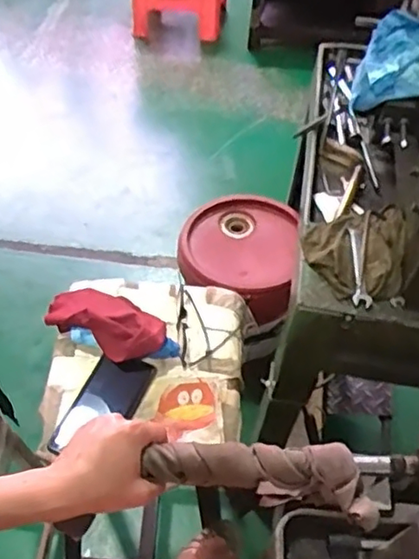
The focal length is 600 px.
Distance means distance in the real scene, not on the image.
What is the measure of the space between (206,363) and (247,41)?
88.08 inches

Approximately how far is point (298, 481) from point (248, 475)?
4.0 centimetres

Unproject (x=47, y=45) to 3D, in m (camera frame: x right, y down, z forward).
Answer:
(-0.685, -0.964, 2.639)

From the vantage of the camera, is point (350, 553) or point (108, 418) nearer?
point (108, 418)

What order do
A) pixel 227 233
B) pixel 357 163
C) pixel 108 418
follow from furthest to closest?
pixel 227 233, pixel 357 163, pixel 108 418

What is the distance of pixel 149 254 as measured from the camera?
2.030 m

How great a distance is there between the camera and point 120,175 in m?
2.265

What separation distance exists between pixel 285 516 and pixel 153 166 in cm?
186.3

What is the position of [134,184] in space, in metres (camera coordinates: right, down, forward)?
(-0.286, -0.348, 2.326)

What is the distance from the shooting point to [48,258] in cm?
193.0

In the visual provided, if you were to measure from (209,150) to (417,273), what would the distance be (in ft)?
5.429

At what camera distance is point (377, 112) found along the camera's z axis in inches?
35.64

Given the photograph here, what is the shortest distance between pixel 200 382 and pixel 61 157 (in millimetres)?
1517

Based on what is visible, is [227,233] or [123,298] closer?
[123,298]

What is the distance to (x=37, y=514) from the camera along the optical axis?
1.360 ft

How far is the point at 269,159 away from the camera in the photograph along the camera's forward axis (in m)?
2.396

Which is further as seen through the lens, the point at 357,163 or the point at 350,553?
the point at 357,163

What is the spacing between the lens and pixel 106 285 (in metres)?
0.905

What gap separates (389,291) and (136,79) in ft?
6.468

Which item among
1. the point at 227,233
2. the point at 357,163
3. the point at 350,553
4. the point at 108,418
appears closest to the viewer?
the point at 108,418

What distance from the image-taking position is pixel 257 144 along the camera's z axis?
244.6cm

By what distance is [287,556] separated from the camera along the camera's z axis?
628 millimetres

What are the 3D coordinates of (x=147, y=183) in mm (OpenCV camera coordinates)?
(-236, -352, 2322)
